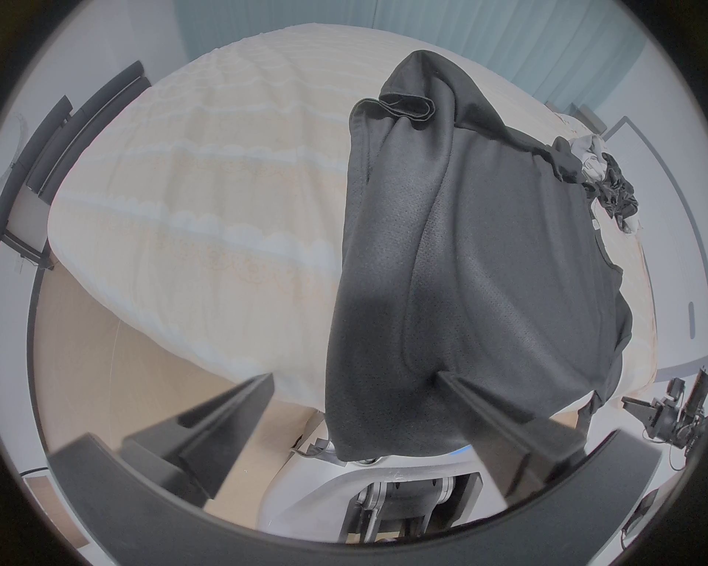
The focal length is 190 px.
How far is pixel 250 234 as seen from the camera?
0.106m

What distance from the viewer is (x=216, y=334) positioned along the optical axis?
0.091m

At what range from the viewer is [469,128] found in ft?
0.569

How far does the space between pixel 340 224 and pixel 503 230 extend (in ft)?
0.423

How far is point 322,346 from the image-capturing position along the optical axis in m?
0.095

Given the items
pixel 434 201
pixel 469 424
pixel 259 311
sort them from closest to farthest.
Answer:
1. pixel 469 424
2. pixel 259 311
3. pixel 434 201

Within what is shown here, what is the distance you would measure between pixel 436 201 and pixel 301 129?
5.13 inches

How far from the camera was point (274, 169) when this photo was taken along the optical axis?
124mm

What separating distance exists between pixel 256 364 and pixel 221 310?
3.6 cm

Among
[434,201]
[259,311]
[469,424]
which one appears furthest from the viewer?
[434,201]

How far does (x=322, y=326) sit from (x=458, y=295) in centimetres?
8.1

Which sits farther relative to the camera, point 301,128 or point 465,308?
point 301,128

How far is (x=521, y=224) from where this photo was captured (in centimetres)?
13.3

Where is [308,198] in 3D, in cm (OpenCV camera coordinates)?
(-2.9, -5.5, 11.7)

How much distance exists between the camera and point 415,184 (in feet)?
0.368

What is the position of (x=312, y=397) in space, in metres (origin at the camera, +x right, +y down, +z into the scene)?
(-0.022, 0.063, 0.094)

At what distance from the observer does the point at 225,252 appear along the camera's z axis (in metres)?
0.101

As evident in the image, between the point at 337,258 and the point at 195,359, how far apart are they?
0.110m

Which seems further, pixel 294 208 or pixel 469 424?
pixel 294 208

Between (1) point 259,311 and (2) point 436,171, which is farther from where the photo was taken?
(2) point 436,171

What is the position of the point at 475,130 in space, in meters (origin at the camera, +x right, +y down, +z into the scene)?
(0.153, -0.191, 0.173)

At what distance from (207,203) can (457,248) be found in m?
0.173

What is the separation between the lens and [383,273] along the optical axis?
0.302ft
